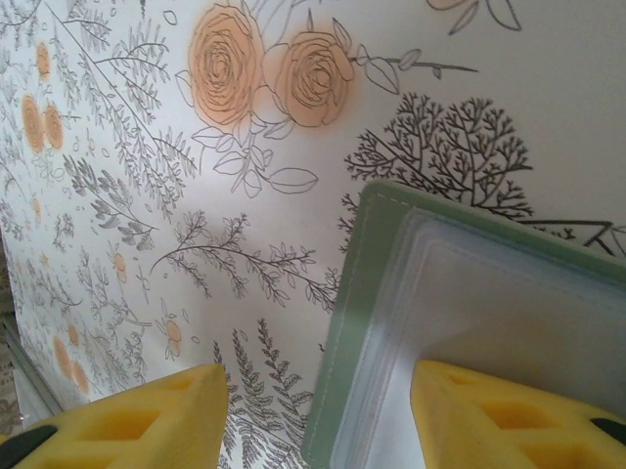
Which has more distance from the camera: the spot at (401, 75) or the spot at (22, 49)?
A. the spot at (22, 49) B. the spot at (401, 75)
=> A
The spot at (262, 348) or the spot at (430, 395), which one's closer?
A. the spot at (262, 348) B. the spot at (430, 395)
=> B
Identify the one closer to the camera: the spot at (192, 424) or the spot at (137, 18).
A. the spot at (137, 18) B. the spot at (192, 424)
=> B
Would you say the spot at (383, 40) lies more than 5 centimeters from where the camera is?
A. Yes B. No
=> A
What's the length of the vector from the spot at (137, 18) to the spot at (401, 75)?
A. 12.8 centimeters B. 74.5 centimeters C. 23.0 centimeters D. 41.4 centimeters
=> A
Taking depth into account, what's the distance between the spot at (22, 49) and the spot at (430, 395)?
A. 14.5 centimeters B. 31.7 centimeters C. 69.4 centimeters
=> B
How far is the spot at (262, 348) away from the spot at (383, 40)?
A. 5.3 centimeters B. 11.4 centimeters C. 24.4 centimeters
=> B
